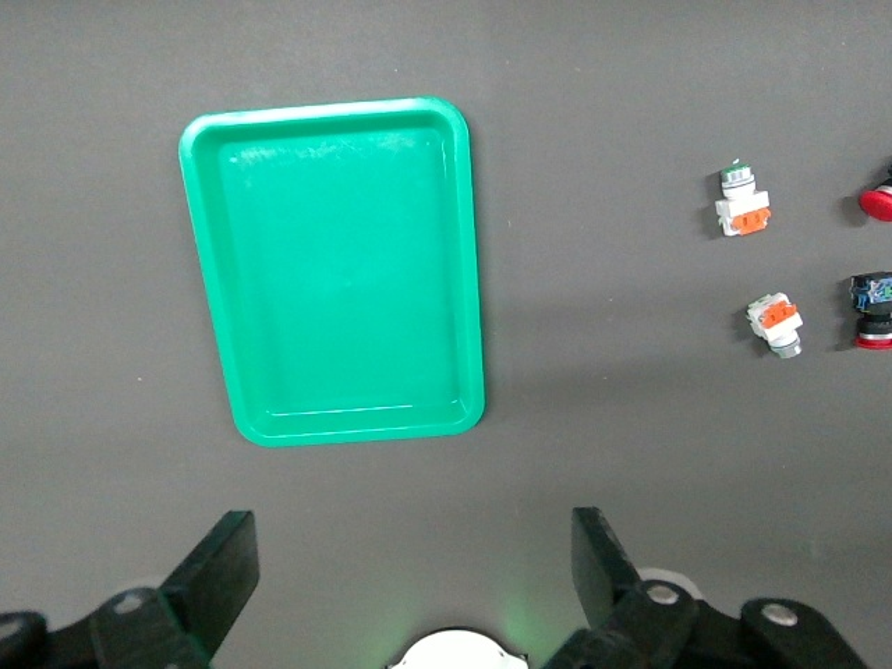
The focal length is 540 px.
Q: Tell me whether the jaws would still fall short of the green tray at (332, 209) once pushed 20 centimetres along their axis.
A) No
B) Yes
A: B
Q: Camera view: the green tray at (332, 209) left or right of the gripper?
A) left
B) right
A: A
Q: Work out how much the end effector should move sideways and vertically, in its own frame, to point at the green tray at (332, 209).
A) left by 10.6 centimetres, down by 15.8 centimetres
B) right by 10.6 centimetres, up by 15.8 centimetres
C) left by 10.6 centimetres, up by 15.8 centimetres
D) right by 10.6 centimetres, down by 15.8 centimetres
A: C
